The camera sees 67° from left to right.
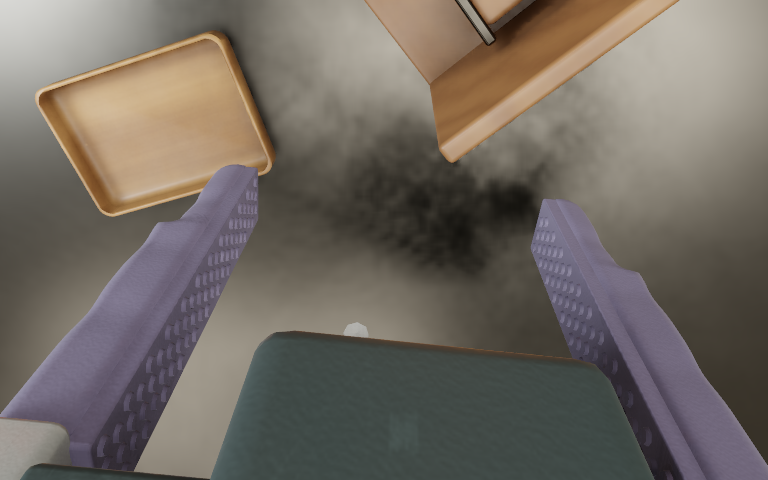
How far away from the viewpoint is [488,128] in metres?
0.278

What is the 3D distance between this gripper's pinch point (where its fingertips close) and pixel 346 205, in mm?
279

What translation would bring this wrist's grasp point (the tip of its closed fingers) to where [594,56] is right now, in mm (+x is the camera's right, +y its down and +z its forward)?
(91, -74, 92)

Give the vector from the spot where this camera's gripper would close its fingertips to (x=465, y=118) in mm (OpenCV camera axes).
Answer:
(37, -52, 120)

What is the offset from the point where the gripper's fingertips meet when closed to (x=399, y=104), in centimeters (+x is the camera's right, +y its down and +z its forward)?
(0.7, -8.6, 23.7)

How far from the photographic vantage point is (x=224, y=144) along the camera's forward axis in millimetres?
421

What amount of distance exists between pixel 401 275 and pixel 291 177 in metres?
0.120

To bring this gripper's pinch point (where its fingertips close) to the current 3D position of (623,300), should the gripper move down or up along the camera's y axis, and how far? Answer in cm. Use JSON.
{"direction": "down", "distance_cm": 2.2}

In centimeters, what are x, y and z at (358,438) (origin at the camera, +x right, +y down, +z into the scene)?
(-0.2, 1.4, 4.1)

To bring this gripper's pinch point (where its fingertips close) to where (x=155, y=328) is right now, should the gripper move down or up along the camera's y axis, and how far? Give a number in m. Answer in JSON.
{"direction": "down", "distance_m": 0.024}

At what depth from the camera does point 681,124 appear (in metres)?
0.406

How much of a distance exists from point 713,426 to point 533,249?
8.2 centimetres

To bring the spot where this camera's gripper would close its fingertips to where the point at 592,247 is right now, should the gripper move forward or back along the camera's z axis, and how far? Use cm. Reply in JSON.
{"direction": "back", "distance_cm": 2.9}

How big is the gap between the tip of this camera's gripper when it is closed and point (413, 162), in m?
0.263

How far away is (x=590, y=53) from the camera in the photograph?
260mm

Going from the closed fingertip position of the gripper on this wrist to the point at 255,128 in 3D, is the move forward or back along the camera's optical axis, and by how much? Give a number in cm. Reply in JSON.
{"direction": "forward", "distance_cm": 22.8}

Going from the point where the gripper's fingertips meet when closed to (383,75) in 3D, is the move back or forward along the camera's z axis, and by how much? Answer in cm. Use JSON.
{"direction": "forward", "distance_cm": 22.8}

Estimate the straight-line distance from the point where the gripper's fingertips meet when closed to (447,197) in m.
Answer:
0.275

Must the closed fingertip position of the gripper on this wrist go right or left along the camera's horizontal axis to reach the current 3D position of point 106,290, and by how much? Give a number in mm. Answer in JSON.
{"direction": "left", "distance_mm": 55}

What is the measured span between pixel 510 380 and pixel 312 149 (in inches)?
15.33
